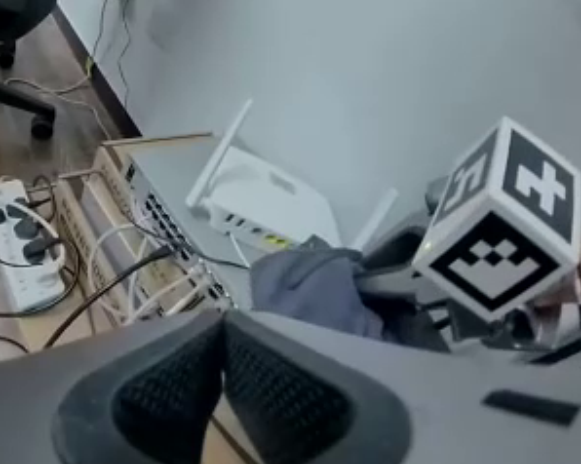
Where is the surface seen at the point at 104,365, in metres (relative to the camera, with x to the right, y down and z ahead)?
(-0.047, 0.038, 0.067)

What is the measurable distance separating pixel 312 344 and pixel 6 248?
1.623 ft

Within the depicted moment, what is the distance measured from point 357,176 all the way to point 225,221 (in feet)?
0.799

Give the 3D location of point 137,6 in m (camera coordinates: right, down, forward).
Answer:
(-0.384, -0.587, 0.553)

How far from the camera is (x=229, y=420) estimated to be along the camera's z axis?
360 millimetres

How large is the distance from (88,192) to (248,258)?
265mm

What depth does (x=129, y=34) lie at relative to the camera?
0.601m

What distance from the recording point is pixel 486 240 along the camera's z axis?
14.2cm

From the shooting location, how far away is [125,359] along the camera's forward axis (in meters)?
0.071

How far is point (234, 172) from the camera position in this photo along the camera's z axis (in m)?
0.326

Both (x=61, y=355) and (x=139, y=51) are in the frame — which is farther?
(x=139, y=51)

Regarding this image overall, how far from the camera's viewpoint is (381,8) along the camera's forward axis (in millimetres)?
337

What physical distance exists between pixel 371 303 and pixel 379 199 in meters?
0.221

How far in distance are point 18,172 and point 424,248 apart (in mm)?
803

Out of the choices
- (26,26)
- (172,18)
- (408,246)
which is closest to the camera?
(408,246)

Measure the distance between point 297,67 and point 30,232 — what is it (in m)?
0.513

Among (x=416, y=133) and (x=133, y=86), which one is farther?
(x=133, y=86)

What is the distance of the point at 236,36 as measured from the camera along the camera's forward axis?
458mm

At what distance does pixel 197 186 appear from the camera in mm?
277

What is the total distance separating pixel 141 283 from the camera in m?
0.331

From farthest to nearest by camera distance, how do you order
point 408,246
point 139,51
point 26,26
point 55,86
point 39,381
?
point 55,86
point 139,51
point 26,26
point 408,246
point 39,381

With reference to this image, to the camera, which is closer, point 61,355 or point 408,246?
point 61,355

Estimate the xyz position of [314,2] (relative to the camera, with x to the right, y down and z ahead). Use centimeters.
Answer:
(5.4, -34.6, 37.4)
